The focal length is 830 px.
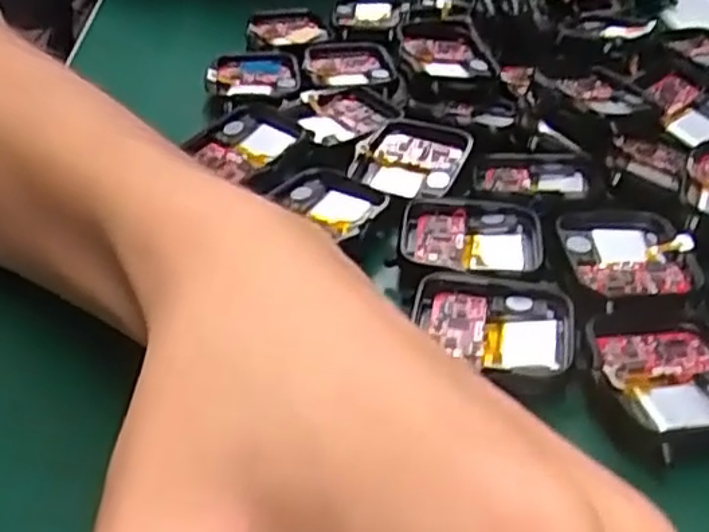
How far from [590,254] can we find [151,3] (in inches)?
13.58

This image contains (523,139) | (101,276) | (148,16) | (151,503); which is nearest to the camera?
(151,503)

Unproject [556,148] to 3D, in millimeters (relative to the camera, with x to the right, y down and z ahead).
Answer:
(72, -42, 294)

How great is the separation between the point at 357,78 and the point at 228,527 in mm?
257

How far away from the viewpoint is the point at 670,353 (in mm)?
214

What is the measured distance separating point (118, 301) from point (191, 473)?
2.98 inches

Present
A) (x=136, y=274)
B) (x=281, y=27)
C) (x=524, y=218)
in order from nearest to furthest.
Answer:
1. (x=136, y=274)
2. (x=524, y=218)
3. (x=281, y=27)

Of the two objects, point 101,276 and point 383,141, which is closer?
point 101,276

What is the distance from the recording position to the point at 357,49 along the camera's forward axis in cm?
37.3

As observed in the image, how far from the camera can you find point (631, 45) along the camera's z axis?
1.180ft

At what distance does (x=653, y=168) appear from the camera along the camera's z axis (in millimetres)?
292

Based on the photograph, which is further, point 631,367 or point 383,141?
point 383,141

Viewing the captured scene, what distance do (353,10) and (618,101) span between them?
15.8 centimetres

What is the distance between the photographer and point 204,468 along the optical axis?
0.122 m

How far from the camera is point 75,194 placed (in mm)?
194

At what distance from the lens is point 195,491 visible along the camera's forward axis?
0.396ft

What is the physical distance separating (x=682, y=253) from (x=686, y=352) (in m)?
0.043

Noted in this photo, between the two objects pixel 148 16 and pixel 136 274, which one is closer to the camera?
pixel 136 274

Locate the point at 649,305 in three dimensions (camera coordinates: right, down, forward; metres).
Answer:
(0.081, 0.011, 0.227)

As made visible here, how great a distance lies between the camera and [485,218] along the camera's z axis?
0.862ft

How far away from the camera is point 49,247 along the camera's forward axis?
0.676ft

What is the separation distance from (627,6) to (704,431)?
28.1 cm

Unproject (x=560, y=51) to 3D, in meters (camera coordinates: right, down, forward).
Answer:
(0.090, -0.094, 0.363)
